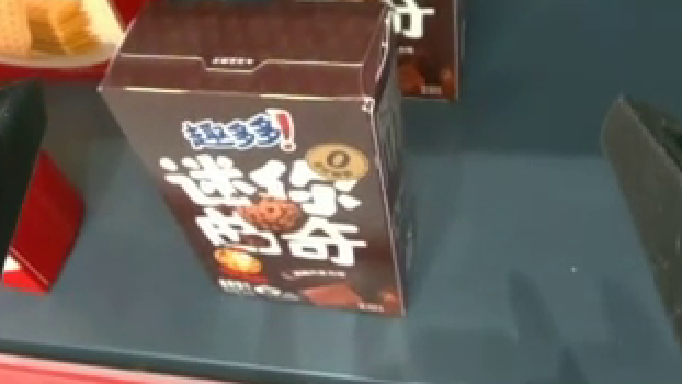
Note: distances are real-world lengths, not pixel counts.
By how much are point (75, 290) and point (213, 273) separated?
0.083 m

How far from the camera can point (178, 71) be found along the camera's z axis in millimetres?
220

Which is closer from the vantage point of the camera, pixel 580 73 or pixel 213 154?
pixel 213 154

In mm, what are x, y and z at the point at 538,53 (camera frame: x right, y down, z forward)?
(108, -77, 410)

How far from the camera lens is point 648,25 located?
0.413 m

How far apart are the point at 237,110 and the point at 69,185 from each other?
18.9 centimetres

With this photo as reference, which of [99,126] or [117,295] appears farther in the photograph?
[99,126]

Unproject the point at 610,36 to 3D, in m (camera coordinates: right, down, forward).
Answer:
(0.148, -0.087, 0.411)

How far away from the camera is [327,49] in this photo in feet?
0.710

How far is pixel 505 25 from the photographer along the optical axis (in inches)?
16.75

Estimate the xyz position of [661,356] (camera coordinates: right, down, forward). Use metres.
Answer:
(0.129, 0.066, 0.310)

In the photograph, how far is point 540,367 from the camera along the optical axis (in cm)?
31.3

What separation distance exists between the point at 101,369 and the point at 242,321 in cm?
7.0

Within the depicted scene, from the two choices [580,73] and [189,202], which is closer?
[189,202]

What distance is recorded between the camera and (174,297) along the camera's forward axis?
0.351 m

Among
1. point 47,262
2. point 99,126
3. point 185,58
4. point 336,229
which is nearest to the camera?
point 185,58

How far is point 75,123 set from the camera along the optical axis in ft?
1.388

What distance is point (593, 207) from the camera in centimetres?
35.3

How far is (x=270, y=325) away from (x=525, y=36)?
0.721 ft

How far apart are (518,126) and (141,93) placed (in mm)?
225

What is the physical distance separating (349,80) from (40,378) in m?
0.237

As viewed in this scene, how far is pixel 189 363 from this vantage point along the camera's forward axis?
33.1cm

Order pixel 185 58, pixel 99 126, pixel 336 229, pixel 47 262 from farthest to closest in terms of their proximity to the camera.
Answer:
pixel 99 126
pixel 47 262
pixel 336 229
pixel 185 58
